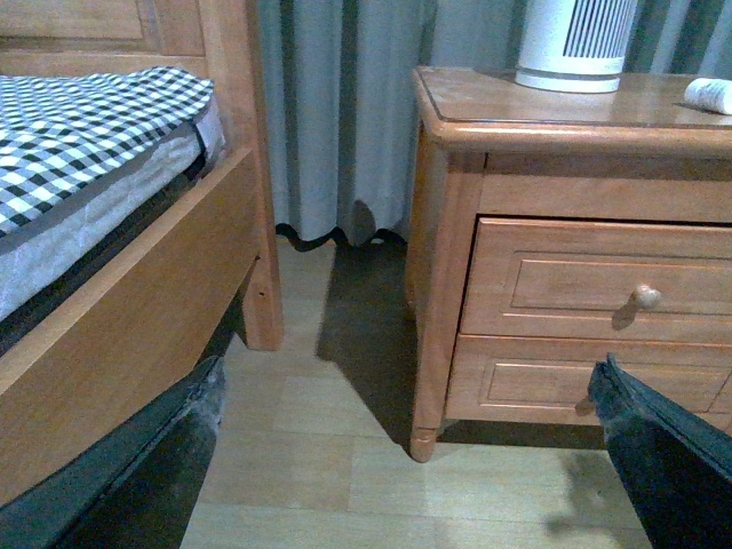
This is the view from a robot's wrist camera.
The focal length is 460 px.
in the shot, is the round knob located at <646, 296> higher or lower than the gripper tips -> The round knob located at <646, 296> is higher in the shot.
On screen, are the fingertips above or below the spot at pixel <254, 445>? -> The fingertips appear above the spot at pixel <254, 445> in the picture.
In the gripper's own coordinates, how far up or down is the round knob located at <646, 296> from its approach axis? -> Move the gripper 0.173 m down.
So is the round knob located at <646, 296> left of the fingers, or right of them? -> Pretty sure it's right.
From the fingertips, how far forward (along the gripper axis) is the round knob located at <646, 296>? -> That'd be 0.310 m.
